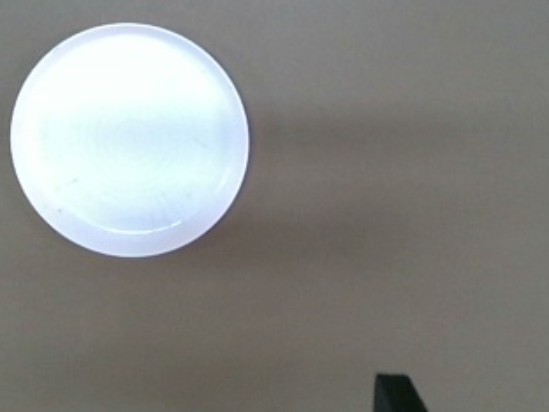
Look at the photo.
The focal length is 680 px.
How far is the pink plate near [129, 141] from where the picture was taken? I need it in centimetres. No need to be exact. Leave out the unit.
54

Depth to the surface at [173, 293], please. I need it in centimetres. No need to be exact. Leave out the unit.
57

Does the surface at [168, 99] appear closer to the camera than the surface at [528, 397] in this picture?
yes

